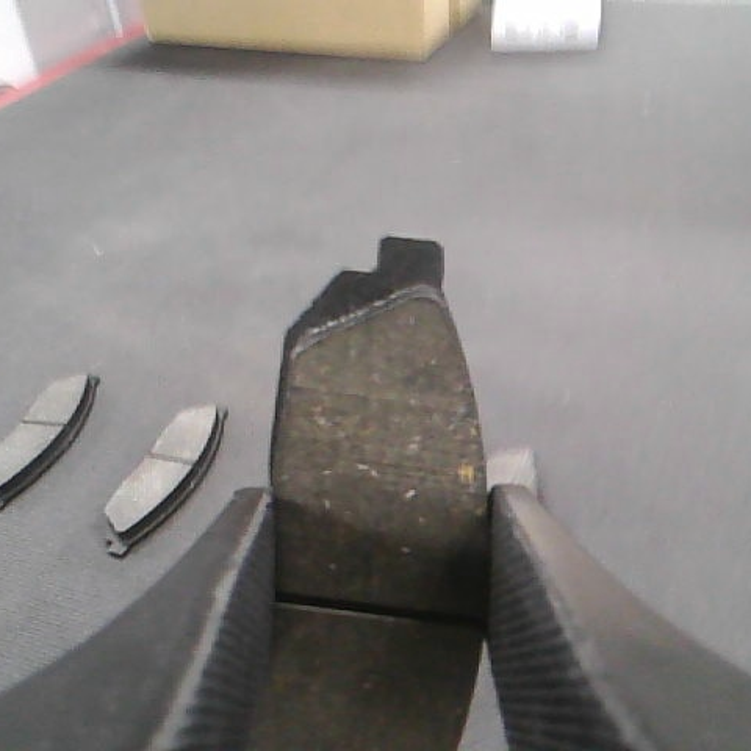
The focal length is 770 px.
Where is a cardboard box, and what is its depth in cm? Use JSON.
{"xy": [401, 30], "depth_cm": 102.7}
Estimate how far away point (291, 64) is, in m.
1.052
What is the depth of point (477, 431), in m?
0.118
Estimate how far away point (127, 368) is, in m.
0.552
